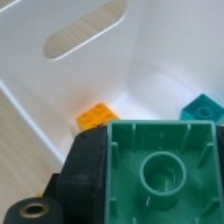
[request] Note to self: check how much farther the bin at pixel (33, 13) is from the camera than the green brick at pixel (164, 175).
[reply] 14.5 cm
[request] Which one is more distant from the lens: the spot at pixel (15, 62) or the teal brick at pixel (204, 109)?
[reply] The teal brick at pixel (204, 109)
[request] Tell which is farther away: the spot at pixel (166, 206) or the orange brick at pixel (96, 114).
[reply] The orange brick at pixel (96, 114)
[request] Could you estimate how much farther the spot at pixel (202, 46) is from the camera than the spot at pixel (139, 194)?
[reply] 21.7 cm
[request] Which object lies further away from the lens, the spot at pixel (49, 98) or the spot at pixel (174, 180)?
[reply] The spot at pixel (49, 98)
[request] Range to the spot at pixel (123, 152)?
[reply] 10.5 cm
